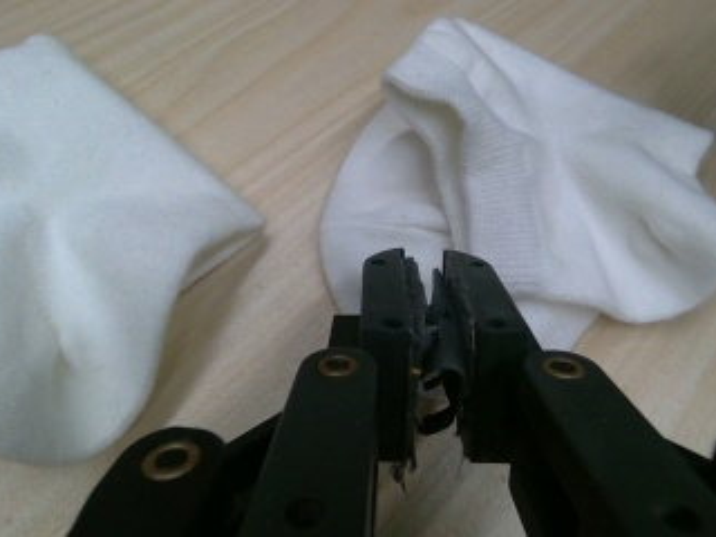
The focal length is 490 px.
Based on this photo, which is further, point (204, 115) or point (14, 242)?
point (204, 115)

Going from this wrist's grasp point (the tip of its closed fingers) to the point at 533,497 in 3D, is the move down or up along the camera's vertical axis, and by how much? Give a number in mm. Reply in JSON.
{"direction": "down", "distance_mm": 23}

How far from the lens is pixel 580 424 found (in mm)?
54

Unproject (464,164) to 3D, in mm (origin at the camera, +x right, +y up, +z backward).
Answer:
(23, 22, -104)

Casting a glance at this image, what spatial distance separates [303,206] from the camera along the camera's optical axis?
0.13 metres

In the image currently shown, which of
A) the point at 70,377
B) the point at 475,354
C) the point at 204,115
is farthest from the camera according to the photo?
the point at 204,115

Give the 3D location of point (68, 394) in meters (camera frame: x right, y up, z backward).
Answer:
(-0.055, -0.024, -0.095)

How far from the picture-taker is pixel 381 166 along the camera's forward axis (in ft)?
0.41

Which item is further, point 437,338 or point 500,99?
point 500,99

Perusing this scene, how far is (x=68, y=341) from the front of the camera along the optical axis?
95 millimetres

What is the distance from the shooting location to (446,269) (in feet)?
0.31

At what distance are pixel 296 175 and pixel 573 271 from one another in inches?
2.94

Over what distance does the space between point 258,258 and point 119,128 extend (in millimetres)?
45

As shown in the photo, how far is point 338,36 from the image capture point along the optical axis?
160 millimetres

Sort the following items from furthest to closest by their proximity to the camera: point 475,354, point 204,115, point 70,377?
point 204,115 → point 70,377 → point 475,354

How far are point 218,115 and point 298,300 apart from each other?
0.06 meters

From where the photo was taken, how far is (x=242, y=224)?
4.39 inches

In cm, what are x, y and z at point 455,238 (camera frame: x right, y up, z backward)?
(2.2, 0.7, -10.7)

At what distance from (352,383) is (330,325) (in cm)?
5.1

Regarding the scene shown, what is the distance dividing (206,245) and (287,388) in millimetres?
35

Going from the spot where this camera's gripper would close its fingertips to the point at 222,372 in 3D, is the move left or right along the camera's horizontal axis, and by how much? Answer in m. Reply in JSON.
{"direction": "left", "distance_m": 0.045}

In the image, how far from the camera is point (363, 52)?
157 mm

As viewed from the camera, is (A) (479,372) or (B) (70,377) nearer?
(A) (479,372)

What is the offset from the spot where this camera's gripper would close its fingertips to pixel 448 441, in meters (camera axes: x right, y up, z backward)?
(0.004, -0.029, 0.011)

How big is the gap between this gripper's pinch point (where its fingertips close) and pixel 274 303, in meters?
0.04

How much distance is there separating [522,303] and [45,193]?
0.10 m

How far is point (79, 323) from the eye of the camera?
9.5 centimetres
